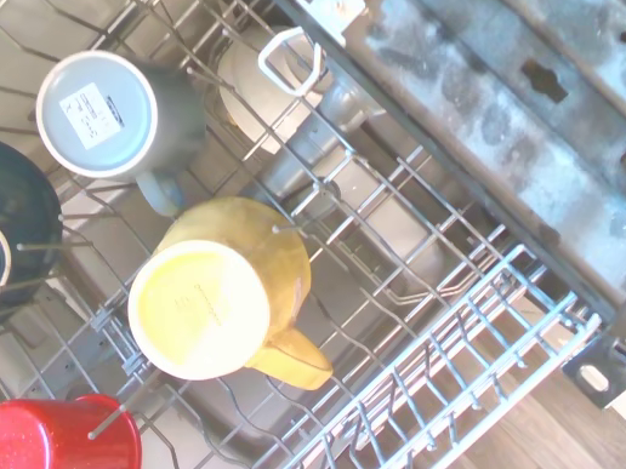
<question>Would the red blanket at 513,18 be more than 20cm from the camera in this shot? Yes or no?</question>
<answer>Not in this picture.</answer>
